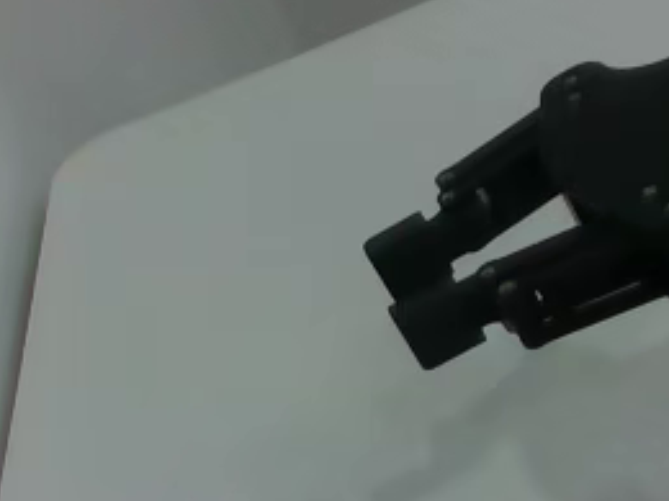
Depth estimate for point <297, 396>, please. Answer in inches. 19.9 inches
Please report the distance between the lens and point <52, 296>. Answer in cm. 60.4 centimetres
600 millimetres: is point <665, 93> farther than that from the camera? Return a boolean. False
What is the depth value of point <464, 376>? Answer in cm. 48.2 centimetres
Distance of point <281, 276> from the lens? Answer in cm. 55.6 centimetres
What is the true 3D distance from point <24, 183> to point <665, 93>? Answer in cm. 36.2 centimetres
